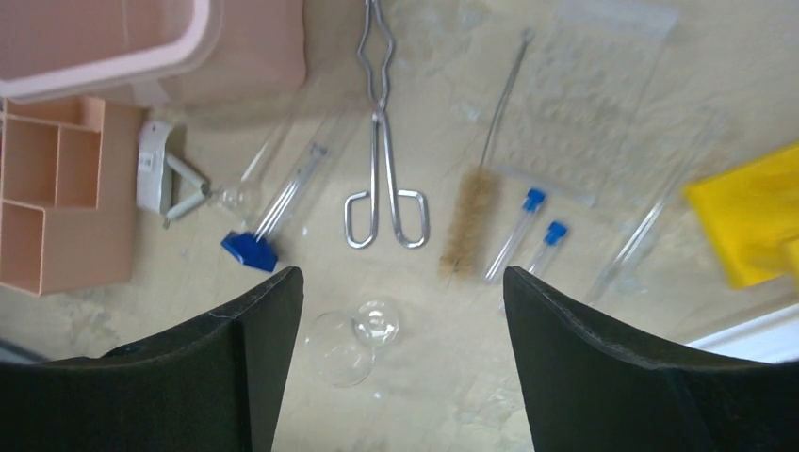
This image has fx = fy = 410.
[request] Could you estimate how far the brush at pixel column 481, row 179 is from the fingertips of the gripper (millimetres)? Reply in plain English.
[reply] approx 201 millimeters
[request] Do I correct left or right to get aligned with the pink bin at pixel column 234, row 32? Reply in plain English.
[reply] Left, as far as I can tell.
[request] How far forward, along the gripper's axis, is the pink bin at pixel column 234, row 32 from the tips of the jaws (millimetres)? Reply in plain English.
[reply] I'd say 186 millimeters.
